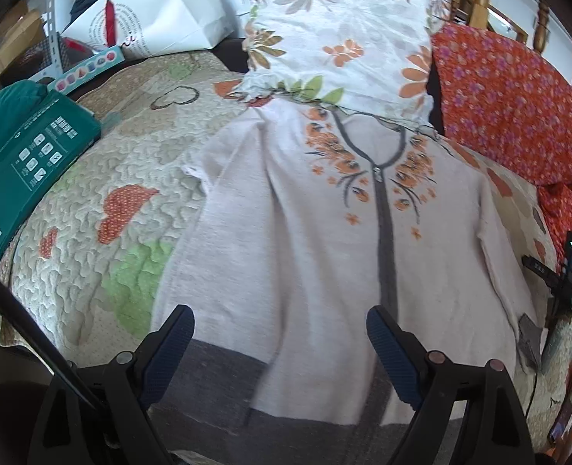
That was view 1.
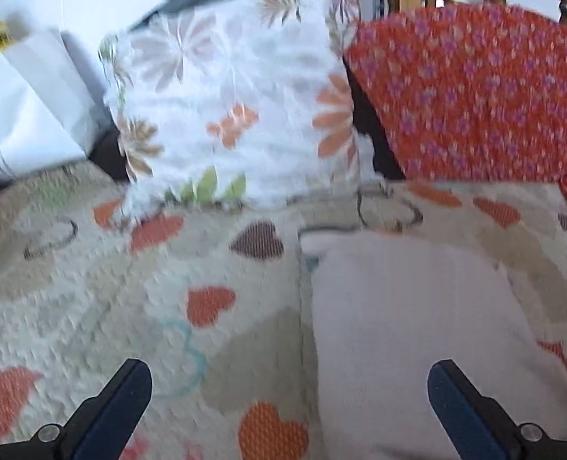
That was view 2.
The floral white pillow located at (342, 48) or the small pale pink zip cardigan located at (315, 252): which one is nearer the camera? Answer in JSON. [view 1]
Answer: {"answer": "small pale pink zip cardigan"}
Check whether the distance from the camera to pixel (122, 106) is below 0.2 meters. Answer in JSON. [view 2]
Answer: {"answer": false}
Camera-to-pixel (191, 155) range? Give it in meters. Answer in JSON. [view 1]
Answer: {"answer_m": 0.303}
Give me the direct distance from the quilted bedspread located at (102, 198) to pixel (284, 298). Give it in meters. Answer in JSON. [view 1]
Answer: {"answer_m": 0.265}
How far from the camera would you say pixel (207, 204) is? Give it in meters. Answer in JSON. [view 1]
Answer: {"answer_m": 0.238}
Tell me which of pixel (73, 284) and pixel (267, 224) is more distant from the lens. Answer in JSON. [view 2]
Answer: {"answer": "pixel (267, 224)"}
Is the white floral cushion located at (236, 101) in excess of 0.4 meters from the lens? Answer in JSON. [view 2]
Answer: {"answer": true}
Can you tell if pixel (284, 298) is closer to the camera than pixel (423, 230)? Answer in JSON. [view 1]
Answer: {"answer": true}
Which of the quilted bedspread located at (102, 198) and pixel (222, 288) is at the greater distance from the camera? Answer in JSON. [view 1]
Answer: {"answer": "quilted bedspread located at (102, 198)"}
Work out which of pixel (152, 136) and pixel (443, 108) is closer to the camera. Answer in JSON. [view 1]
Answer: {"answer": "pixel (152, 136)"}
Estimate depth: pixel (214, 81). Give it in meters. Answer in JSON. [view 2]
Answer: {"answer_m": 0.472}
